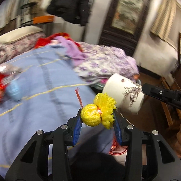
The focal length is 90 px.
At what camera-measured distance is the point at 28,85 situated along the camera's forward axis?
206 millimetres

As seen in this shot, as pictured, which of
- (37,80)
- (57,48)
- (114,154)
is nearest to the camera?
(37,80)

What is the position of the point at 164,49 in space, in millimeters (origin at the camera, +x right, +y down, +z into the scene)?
(1483, -832, 1104)

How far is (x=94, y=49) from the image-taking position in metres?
0.940

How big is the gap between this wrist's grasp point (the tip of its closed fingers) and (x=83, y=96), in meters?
0.095

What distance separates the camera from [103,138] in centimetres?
23.2

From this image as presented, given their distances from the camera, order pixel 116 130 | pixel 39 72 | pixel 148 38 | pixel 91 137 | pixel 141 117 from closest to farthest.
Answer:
1. pixel 116 130
2. pixel 91 137
3. pixel 39 72
4. pixel 141 117
5. pixel 148 38

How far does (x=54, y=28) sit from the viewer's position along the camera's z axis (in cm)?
121.0

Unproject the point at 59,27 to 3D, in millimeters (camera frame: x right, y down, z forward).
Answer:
(-603, -1146, 1188)

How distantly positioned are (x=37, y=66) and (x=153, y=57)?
6.215 feet

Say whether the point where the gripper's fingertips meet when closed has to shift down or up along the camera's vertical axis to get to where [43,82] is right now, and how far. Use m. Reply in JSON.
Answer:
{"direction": "up", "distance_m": 0.055}

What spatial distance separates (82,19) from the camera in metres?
0.773

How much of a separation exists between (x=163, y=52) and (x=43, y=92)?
6.677 feet

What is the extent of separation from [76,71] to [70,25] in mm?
1099

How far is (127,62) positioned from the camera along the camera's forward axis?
1.913 ft

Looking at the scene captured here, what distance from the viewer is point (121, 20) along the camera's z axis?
2.802ft

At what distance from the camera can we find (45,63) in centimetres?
29.6

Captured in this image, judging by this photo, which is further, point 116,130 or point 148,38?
point 148,38

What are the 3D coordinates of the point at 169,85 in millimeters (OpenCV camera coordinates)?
(784, -52, 583)

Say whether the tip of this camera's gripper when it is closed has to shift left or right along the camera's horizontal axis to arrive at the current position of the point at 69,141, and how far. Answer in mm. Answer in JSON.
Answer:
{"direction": "left", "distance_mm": 30}

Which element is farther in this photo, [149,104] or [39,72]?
[149,104]

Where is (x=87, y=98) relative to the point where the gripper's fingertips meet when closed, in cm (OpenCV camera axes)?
(-1.8, -1.1, 8.8)

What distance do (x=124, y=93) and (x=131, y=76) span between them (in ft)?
1.813

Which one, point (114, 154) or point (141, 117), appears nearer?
point (114, 154)

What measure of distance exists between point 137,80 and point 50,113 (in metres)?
1.133

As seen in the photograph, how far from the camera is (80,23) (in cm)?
82.4

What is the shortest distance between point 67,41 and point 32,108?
25.51 inches
